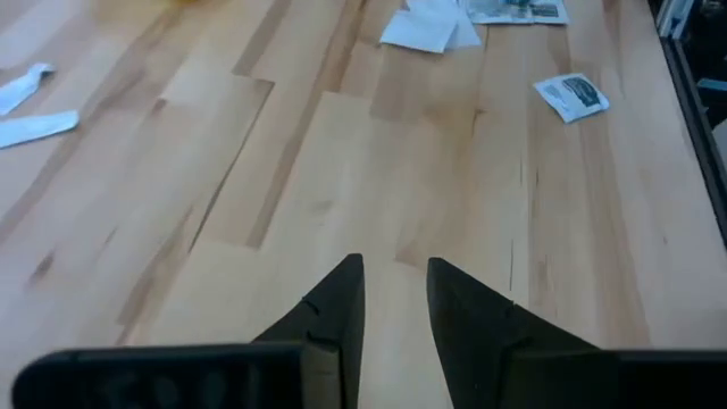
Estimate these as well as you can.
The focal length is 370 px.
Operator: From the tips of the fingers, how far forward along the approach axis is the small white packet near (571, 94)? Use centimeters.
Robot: around 24.6 cm
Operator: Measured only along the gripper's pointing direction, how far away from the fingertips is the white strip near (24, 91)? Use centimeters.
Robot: around 21.9 cm
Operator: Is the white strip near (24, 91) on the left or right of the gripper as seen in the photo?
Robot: left
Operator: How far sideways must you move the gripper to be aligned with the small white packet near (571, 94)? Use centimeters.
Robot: right: 17.3 cm
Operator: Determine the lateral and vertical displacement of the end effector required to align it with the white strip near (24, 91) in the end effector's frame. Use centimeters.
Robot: left: 29.5 cm and up: 4.3 cm
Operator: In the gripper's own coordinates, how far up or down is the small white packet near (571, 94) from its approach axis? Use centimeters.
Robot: up: 3.9 cm
